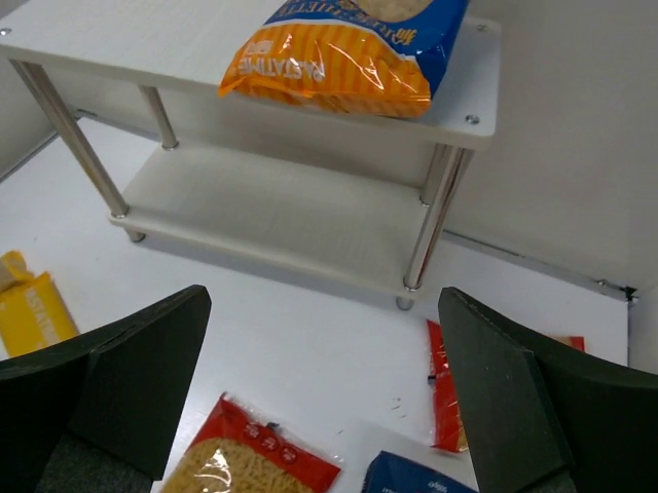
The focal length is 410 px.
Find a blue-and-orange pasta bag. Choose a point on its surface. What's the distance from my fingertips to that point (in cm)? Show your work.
Where the fingertips would meet: at (322, 295), depth ≈ 14.9 cm
Blue-and-orange pasta bag: at (373, 57), depth ≈ 27.9 cm
Ahead = object depth - fingertip depth = 27.9 - 14.9 = 13.0 cm
Right of the fingertips ≈ 3.1 cm
Down from the fingertips ≈ -14.9 cm
Total distance = √(ahead² + right² + down²) = √(13.0² + 3.1² + (-14.9)²) = 20.0 cm
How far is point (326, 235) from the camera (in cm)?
62.0
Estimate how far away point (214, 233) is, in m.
0.61
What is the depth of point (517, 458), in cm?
8.6
